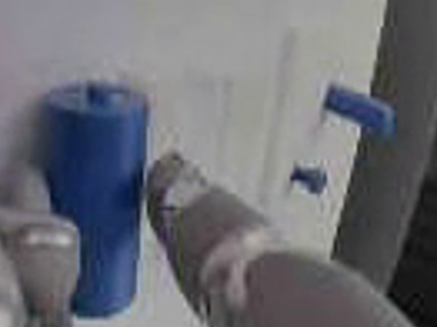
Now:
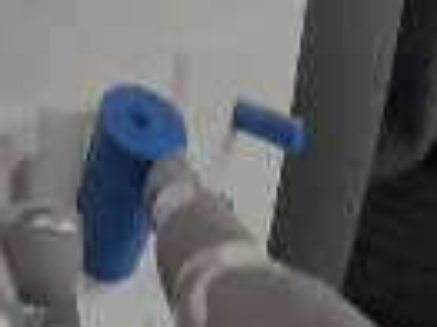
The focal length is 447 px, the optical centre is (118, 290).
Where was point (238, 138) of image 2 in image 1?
[328, 119]
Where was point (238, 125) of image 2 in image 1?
[330, 106]
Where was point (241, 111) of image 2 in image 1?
[334, 93]
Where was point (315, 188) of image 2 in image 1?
[379, 177]
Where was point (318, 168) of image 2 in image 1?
[383, 158]
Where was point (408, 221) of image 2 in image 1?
out of view
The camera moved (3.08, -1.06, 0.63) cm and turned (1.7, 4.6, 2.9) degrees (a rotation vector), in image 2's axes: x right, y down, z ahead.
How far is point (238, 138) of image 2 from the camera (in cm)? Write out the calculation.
In image 1: (328, 119)
Lens distortion: too large to triangulate
Estimated depth: about 27.0 cm
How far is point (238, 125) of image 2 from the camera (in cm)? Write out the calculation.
In image 1: (330, 106)
Lens distortion: too large to triangulate
Estimated depth: about 25.4 cm
